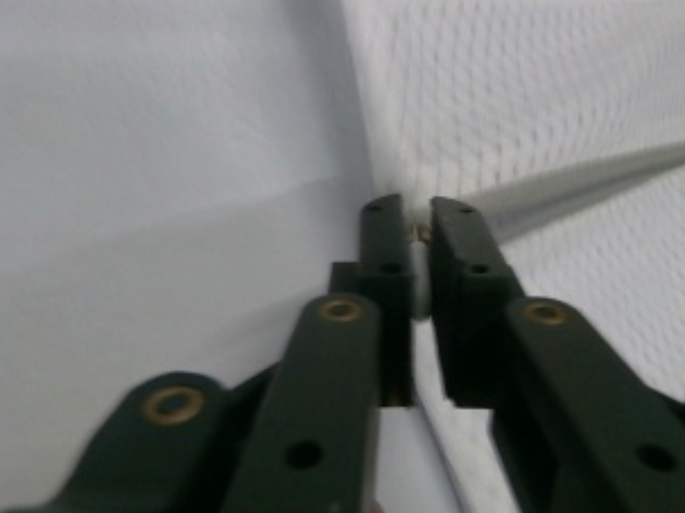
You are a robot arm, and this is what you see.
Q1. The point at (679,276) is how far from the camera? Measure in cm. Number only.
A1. 18.6

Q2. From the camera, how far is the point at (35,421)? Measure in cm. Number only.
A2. 11.6

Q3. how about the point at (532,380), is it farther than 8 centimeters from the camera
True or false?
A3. false

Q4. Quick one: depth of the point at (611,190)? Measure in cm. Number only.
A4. 18.2

